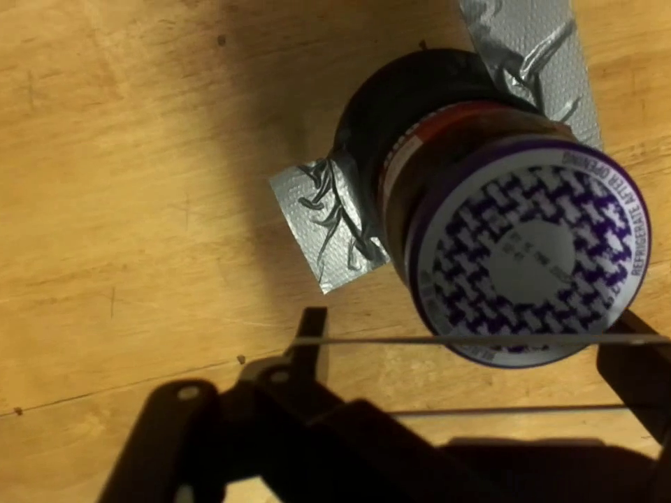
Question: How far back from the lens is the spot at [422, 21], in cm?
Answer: 23.0 cm

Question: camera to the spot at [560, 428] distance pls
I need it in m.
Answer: 0.318 m

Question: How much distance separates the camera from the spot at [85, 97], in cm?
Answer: 24.4 cm

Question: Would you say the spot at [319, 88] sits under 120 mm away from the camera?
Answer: nope

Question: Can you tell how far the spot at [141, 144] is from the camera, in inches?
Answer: 9.9 in

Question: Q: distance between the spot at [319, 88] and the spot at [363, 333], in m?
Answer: 0.135 m

